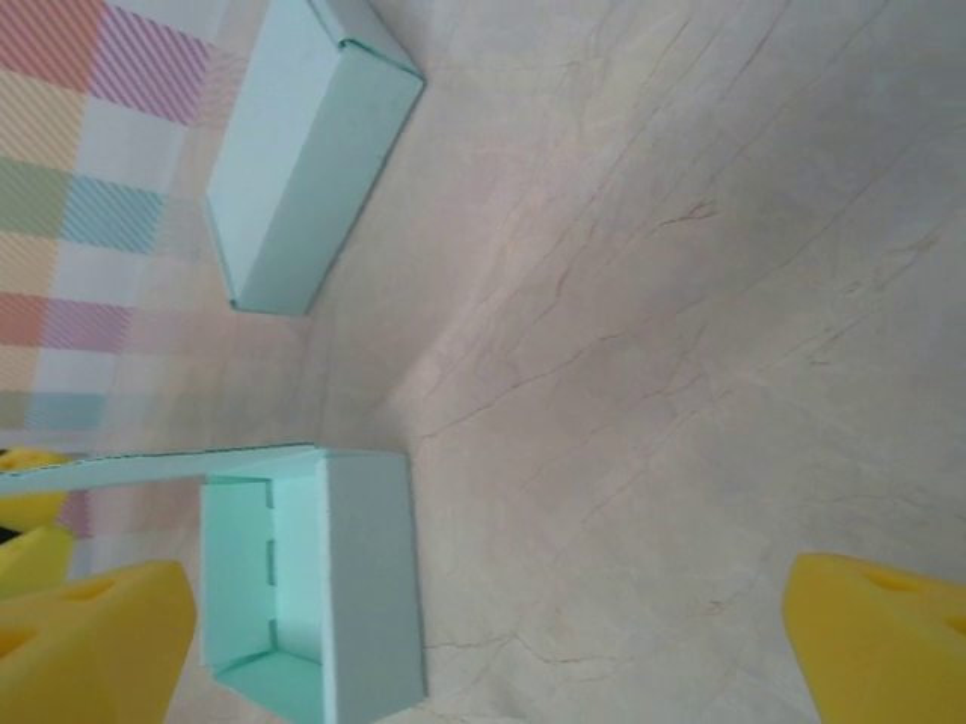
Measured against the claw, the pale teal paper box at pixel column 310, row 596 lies left.
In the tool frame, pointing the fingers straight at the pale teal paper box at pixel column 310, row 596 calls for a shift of 9.1 centimetres to the left and 17.9 centimetres down.
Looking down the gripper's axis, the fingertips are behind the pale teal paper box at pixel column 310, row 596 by 16.1 centimetres.
